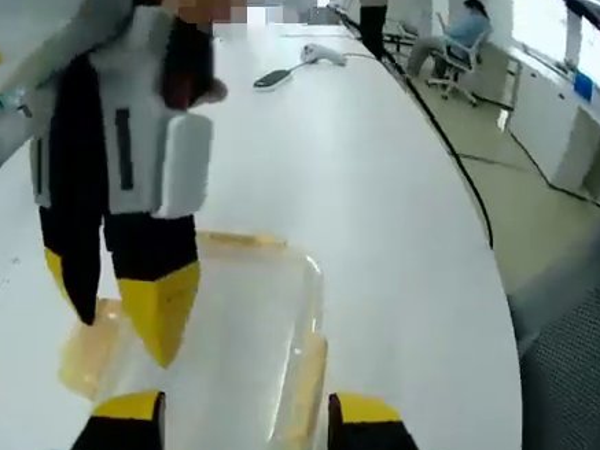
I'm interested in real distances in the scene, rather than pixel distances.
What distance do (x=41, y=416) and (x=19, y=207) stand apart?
1.418 ft

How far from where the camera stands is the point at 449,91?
267.4cm

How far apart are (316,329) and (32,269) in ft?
1.179

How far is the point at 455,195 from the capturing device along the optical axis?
317 millimetres

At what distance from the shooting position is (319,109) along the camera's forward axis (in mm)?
472

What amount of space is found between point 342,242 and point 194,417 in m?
0.194

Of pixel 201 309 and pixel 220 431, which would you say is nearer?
pixel 220 431

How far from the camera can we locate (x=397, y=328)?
0.679 ft

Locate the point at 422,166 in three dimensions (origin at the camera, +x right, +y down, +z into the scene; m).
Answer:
(0.162, -0.079, 0.354)

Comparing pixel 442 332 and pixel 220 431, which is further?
pixel 442 332

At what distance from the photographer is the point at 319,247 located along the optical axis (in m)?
0.263

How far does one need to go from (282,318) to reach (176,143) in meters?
0.170

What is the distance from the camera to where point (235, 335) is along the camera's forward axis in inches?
8.05

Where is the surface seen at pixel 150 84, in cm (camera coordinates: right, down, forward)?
(-4.0, -4.2, 6.8)

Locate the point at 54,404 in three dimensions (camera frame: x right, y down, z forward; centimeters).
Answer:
(-20.9, 15.3, 14.6)

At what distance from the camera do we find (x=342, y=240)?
268 millimetres

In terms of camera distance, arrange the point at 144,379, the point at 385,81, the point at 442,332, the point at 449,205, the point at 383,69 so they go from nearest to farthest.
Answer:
the point at 144,379, the point at 442,332, the point at 449,205, the point at 385,81, the point at 383,69

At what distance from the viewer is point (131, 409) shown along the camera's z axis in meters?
0.074

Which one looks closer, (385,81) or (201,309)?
(201,309)

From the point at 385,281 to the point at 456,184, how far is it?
190 mm

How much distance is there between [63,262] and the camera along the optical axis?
10.1 centimetres

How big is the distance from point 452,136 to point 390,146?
7.090 feet

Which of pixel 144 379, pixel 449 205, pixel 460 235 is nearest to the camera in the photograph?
pixel 144 379
